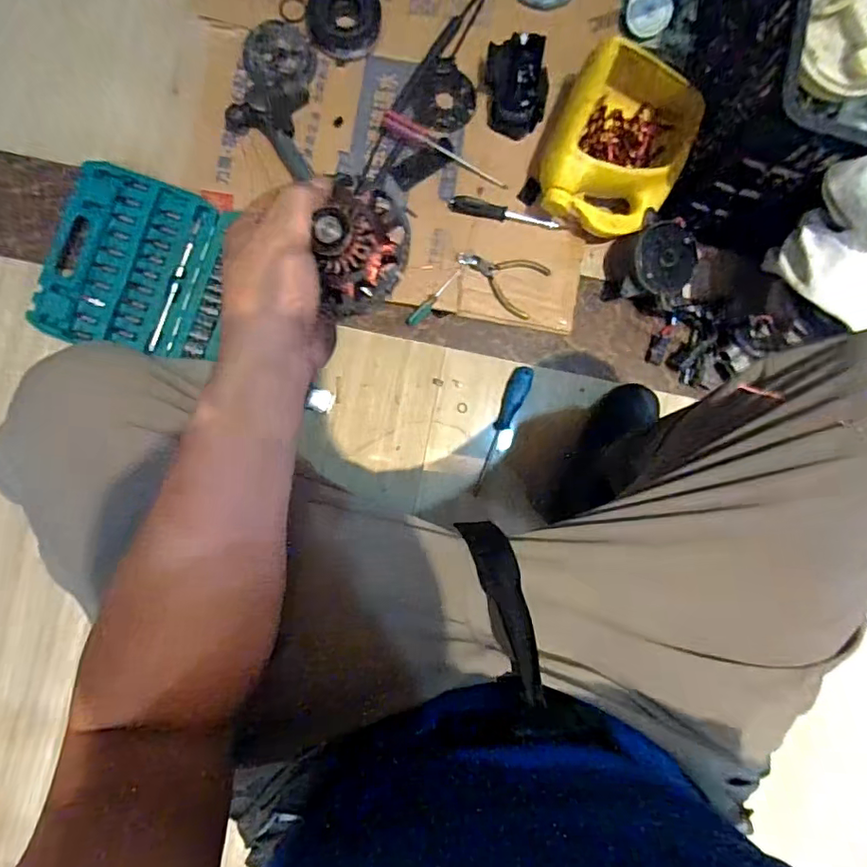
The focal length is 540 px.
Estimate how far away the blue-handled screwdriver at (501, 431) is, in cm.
78.7
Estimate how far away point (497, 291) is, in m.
0.79
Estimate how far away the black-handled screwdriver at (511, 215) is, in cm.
77.7
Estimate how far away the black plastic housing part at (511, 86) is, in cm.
77.1
